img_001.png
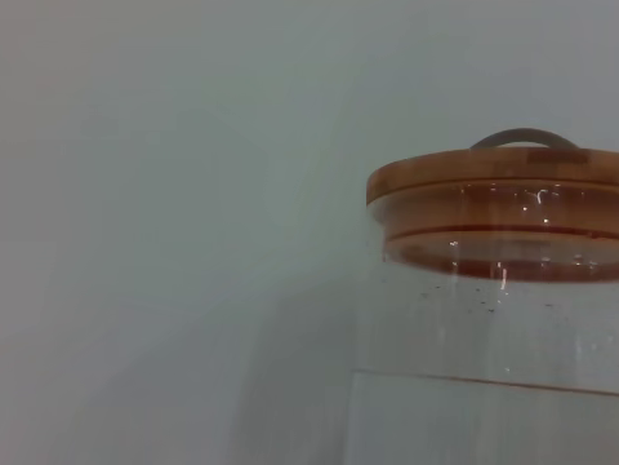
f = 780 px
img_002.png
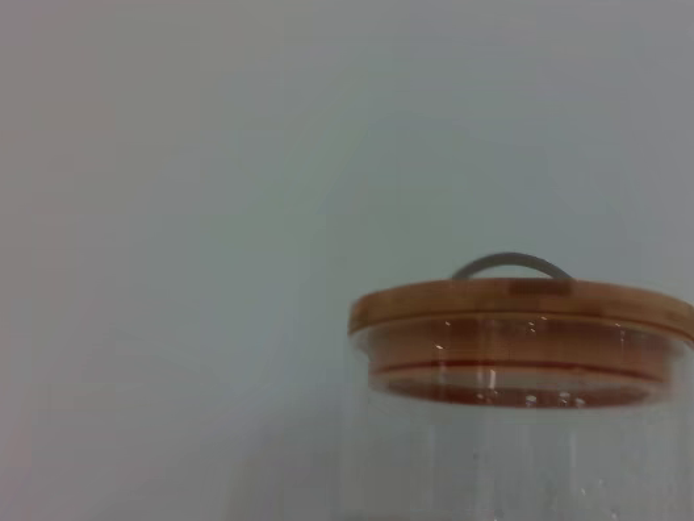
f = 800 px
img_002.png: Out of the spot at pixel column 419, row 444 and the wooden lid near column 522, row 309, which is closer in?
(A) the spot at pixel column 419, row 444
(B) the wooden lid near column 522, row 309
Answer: (B)
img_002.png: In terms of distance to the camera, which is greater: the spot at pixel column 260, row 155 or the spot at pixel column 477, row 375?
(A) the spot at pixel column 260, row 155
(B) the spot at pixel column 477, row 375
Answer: (A)
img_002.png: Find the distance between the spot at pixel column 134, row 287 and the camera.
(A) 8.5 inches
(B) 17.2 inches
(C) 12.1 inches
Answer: (B)
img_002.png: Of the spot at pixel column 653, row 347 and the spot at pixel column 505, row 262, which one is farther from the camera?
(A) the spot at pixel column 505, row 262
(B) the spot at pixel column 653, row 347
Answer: (A)
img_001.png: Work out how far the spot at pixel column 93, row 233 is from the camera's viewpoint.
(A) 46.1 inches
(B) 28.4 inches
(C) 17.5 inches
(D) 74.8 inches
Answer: (C)
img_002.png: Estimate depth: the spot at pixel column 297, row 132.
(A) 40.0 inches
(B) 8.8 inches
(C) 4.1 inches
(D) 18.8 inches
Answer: (D)
